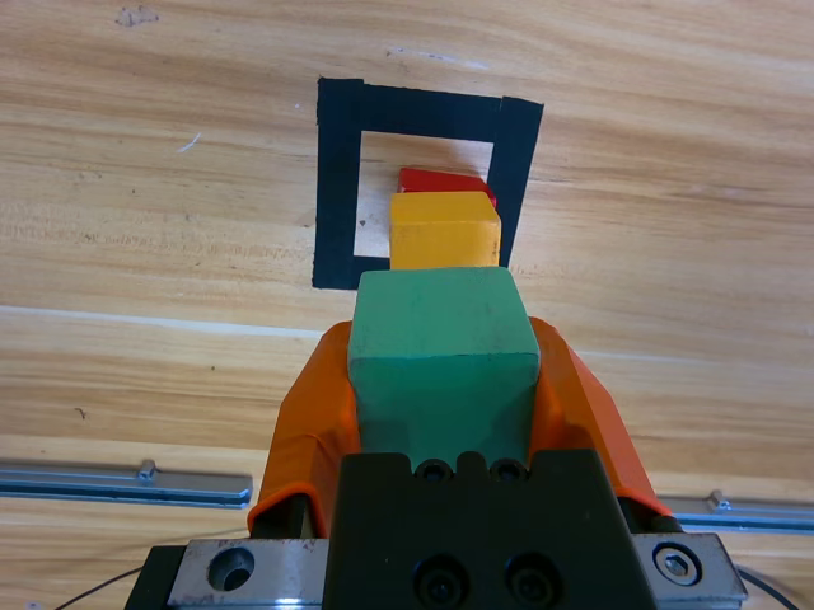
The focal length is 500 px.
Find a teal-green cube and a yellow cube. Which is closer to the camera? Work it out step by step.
Teal-green cube: pixel (445, 350), depth ≈ 10.9 cm
Yellow cube: pixel (439, 229), depth ≈ 17.2 cm
Compare the depths: 10.9 < 17.2
Answer: teal-green cube
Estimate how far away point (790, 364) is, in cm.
30.3
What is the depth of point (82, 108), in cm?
22.2
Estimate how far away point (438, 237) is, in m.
0.173
